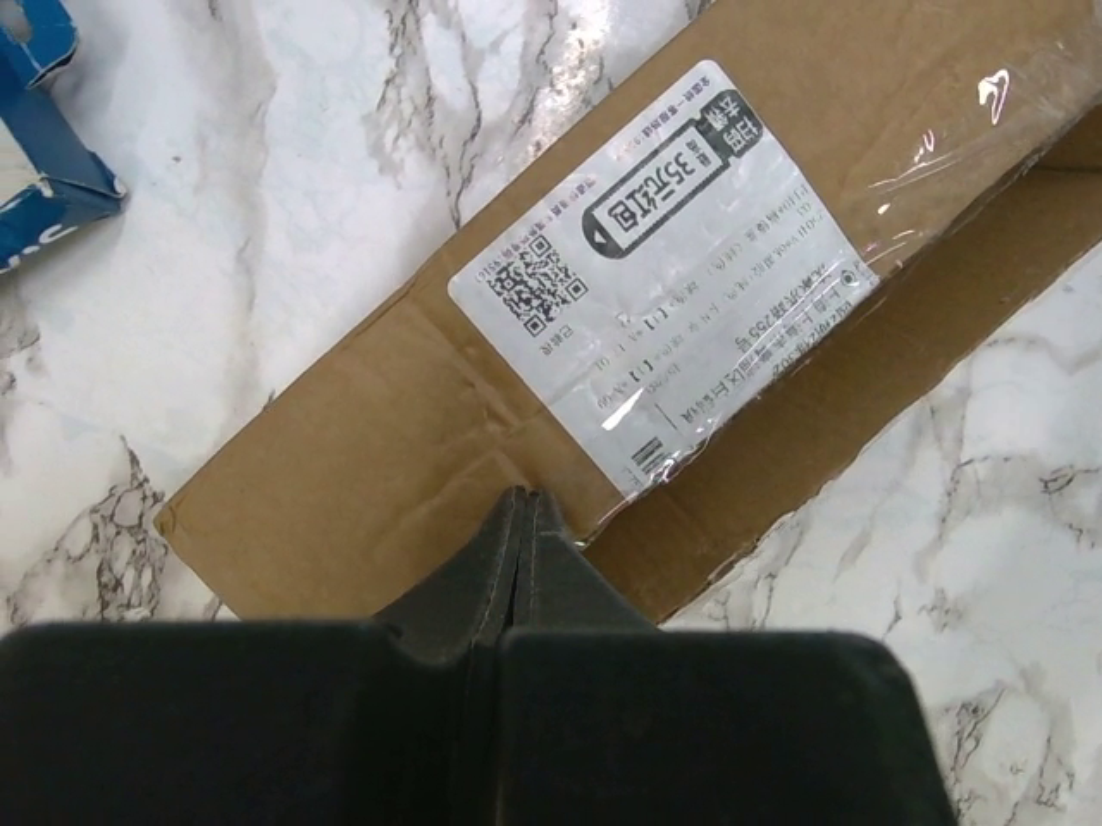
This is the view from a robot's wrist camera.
Using the camera axes x forward, y right, z up, what are the x, y, z coordinates of the white label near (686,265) in millimetres?
(144, 28, 33)
